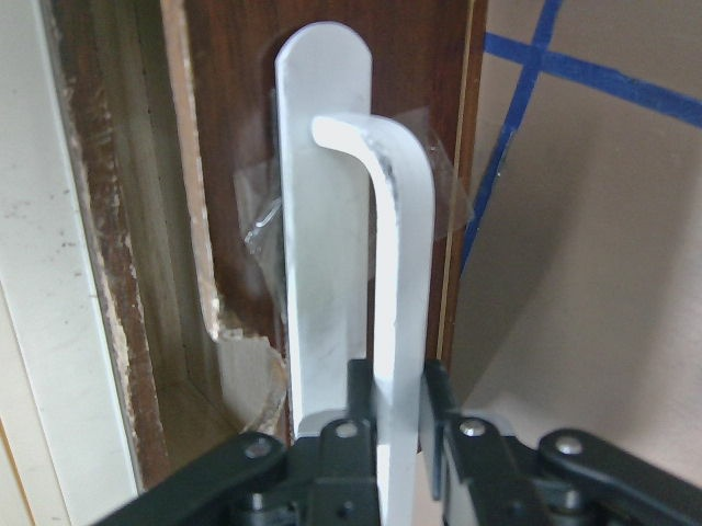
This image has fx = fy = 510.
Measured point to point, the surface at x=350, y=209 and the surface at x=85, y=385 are 130 millimeters apart.
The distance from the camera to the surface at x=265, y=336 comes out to 145 millimeters.
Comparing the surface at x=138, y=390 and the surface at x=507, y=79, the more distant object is the surface at x=507, y=79.
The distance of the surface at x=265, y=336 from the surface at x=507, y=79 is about 198 millimeters.
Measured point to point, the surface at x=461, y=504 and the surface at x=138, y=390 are 148 millimeters apart.
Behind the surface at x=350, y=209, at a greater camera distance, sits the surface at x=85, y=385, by 56 millimeters.
